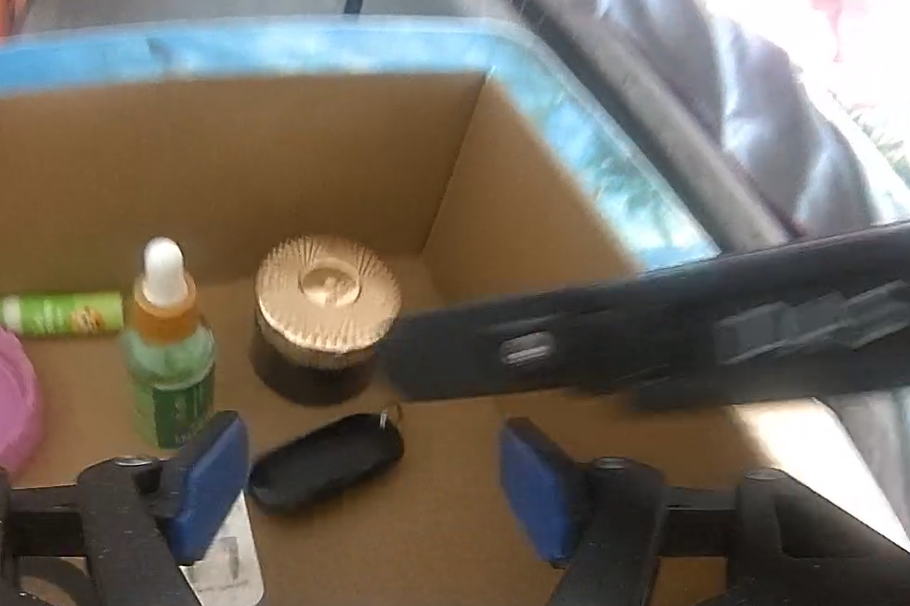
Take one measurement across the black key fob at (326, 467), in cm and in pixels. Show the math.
Physical size ≈ 2.4 cm
Endpoints: (310, 432), (338, 492)
Apparent size = √((338 - 310)² + (492 - 432)²) = 66 px
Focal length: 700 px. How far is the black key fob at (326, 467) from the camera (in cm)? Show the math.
Depth = focal length · physical size / apparent size = 700 · 2.4 / 66 = 25.5 cm
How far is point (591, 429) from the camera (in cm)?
23.1
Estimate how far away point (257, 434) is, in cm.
25.7
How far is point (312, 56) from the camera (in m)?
0.45
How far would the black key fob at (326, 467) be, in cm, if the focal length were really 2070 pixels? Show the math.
Depth = focal length · physical size / apparent size = 2070 · 2.4 / 66 = 75.3 cm
